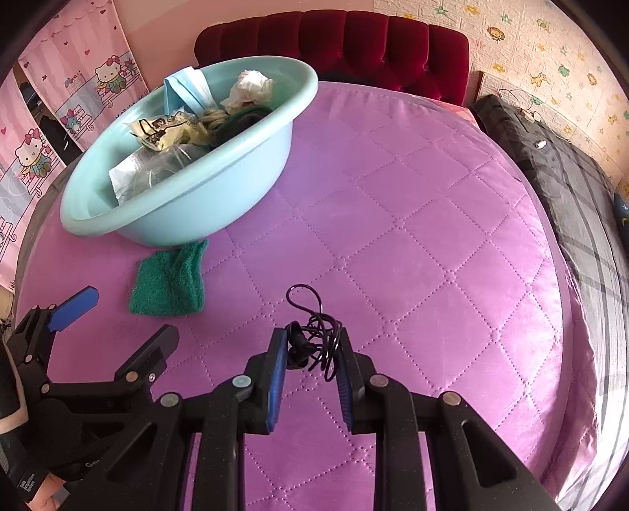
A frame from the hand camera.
Which one's nearer, the surface at (274, 101) or the surface at (518, 293)? Answer in a sentence. Of the surface at (274, 101) and the surface at (518, 293), the camera is closer to the surface at (518, 293).
Say the depth of the surface at (335, 260). Answer in a sentence. Along the camera's viewing axis, the surface at (335, 260) is 17.7cm out.
closest to cam between the surface at (340, 113) and the surface at (338, 248)? Answer in a sentence. Out of the surface at (340, 113) and the surface at (338, 248), closest to the camera is the surface at (338, 248).
whether the surface at (304, 462) is farther from the viewer than the surface at (130, 370) yes
